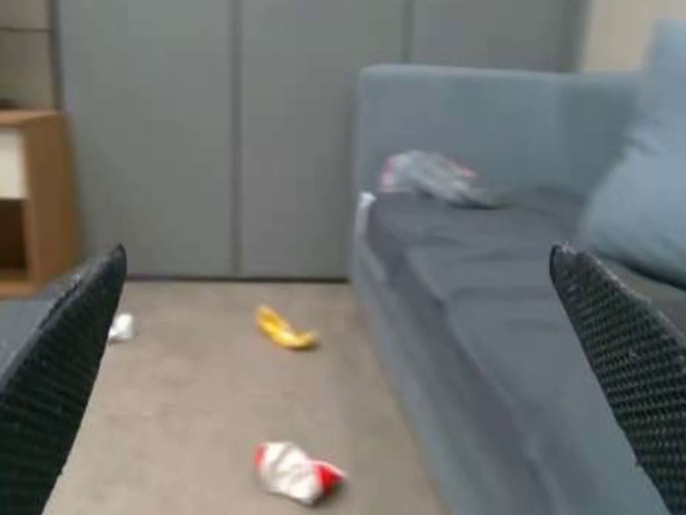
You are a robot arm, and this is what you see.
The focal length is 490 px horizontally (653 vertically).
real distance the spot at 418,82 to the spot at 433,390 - 90.6 centimeters.
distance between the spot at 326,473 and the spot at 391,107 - 93.8 centimeters.
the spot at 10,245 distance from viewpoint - 149.3 centimeters.
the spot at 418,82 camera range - 152.6 centimeters.
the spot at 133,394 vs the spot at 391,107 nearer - The spot at 133,394.
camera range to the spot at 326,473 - 85.0 centimeters.
